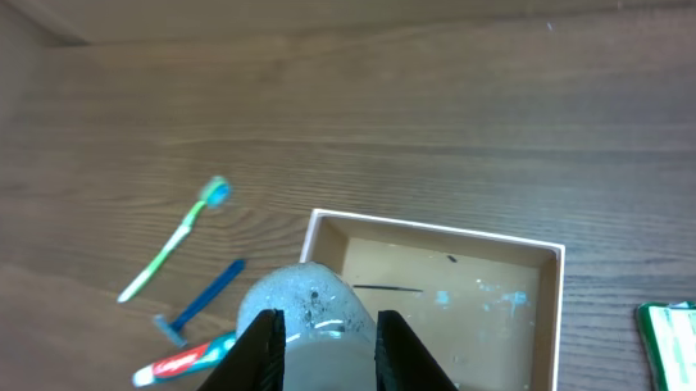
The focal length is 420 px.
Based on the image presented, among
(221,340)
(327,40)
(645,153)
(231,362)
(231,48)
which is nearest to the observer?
(231,362)

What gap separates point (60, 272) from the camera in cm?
54.0

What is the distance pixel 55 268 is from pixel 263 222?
31.5 centimetres

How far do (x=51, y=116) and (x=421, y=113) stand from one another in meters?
0.60

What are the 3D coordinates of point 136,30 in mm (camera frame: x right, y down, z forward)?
(-319, -250, 600)

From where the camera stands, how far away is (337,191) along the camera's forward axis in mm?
464

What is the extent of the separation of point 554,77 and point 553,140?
0.07 meters

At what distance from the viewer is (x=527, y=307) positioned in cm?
37.7

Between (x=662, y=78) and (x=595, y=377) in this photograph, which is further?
(x=662, y=78)

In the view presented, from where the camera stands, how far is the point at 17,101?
0.68 m

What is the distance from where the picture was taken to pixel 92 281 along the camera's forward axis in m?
0.52

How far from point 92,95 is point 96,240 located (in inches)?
9.91

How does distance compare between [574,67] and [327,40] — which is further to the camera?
[327,40]

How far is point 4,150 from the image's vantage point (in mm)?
659

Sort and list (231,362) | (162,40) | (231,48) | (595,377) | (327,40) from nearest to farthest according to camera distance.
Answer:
(231,362), (595,377), (327,40), (231,48), (162,40)

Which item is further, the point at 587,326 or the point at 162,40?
the point at 162,40

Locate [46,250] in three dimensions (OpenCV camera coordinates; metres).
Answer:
(-0.422, 0.077, 0.560)

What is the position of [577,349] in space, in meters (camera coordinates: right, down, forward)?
(0.189, 0.127, 0.356)

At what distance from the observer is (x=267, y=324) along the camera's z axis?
3.29 inches

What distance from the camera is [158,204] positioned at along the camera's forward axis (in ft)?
1.74

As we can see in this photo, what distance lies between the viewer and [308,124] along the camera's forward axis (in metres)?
0.50

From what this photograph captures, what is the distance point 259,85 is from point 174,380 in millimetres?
368

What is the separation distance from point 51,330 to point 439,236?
0.50 metres
